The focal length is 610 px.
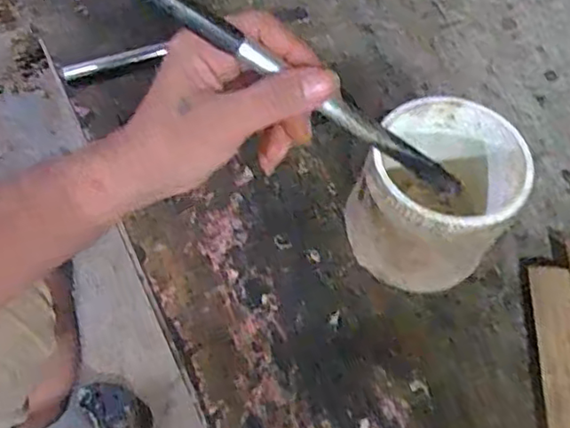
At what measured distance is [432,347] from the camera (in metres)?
0.47

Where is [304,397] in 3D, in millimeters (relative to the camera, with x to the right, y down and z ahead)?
(12, 126, 439)

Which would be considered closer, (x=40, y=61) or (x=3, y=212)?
(x=3, y=212)

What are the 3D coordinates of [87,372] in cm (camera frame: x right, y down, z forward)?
(-30.2, 24.2, 92.2)

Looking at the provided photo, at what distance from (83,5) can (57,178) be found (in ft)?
1.00

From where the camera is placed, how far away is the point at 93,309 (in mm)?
951

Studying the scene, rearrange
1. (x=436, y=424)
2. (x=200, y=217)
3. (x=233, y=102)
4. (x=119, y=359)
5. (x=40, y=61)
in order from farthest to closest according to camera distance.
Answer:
1. (x=40, y=61)
2. (x=119, y=359)
3. (x=200, y=217)
4. (x=436, y=424)
5. (x=233, y=102)

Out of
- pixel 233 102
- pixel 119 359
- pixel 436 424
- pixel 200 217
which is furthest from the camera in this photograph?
pixel 119 359

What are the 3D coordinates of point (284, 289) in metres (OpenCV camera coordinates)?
(-0.002, 0.057, 0.470)

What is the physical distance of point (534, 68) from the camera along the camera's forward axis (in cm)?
59.7

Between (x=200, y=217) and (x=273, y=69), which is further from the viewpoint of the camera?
(x=200, y=217)

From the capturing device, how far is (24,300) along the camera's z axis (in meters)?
0.42

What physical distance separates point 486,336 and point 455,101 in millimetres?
172

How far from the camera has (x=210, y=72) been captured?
1.057 ft

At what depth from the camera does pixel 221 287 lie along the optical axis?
0.46 m

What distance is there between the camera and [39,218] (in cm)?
33.2

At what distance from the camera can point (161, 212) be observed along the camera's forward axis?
1.591 feet

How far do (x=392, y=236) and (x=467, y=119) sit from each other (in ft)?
0.31

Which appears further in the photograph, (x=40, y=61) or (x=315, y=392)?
(x=40, y=61)

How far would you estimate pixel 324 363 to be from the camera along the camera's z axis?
45.2cm

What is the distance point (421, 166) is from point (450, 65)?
10.97 inches

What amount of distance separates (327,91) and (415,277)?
199mm

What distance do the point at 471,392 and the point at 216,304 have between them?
0.610ft
